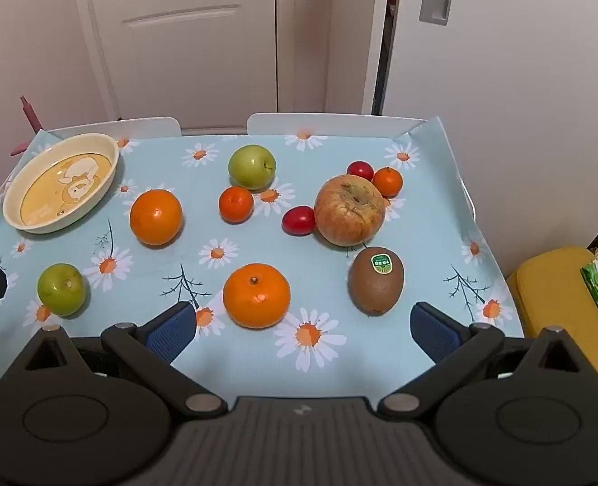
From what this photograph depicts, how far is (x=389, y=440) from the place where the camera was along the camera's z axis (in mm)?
48

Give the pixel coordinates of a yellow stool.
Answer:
(568,309)

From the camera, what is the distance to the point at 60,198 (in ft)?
1.279

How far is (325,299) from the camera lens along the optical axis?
316 mm

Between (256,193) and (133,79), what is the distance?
4.035 ft

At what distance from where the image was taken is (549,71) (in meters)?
0.423

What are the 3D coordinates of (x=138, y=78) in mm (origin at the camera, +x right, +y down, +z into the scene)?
(-699, -699, 1213)

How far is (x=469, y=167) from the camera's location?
2.007 feet

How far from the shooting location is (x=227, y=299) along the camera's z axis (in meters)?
0.279

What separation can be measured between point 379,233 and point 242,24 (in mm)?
1105

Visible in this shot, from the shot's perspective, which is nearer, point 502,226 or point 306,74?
point 502,226

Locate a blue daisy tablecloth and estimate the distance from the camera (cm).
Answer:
[423, 228], 37.3 cm

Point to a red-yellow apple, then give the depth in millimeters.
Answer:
(350,210), 310 millimeters

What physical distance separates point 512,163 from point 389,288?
52.8 centimetres

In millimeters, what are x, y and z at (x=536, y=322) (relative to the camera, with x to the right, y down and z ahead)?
(559, 195, 638)

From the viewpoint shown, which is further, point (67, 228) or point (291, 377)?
point (67, 228)

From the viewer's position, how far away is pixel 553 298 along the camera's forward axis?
67.1 cm

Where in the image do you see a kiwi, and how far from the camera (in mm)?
(376,280), 289 mm

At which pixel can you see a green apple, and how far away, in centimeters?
(60, 289), 26.4 centimeters

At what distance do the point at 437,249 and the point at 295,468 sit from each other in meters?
0.347

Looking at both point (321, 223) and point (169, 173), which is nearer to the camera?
point (321, 223)

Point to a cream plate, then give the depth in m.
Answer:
(60, 182), 0.409 m

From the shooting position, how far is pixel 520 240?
0.808 m
